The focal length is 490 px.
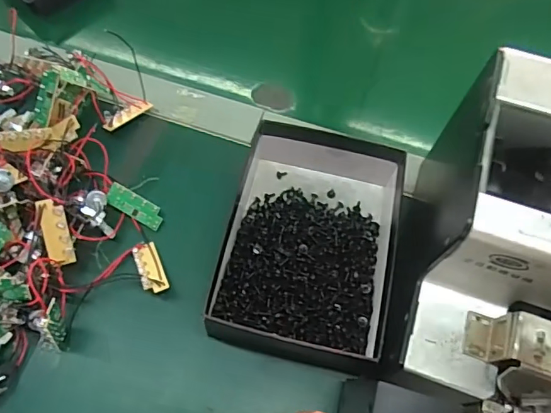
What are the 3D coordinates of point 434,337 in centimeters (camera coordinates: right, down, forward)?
(8.8, 7.3, 27.9)

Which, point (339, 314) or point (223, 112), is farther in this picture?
point (223, 112)

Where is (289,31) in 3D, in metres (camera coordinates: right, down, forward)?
(0.023, -0.285, 0.800)

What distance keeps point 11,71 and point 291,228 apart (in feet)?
0.961

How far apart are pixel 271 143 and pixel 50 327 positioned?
227mm

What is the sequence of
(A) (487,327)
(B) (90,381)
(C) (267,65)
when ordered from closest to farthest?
1. (A) (487,327)
2. (B) (90,381)
3. (C) (267,65)

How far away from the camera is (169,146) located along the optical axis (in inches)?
16.44

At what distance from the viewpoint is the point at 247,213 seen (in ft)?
1.274

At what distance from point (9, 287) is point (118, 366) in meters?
0.090

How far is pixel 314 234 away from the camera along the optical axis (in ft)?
1.238

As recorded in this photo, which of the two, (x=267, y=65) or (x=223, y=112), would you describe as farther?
(x=267, y=65)

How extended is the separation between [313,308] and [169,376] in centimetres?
11.0

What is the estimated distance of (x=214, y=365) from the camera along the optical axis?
0.337 m

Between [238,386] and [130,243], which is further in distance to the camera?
[130,243]

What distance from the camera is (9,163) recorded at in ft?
1.183

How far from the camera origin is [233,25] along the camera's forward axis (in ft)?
2.668

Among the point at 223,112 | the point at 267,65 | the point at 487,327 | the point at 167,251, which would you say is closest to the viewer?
the point at 487,327

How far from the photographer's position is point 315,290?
1.156ft

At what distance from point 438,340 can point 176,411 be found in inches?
6.80

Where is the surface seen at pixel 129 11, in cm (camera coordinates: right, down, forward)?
(-23.7, -31.6, 77.9)

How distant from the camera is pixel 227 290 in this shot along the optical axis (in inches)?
13.52

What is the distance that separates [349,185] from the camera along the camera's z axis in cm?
40.9
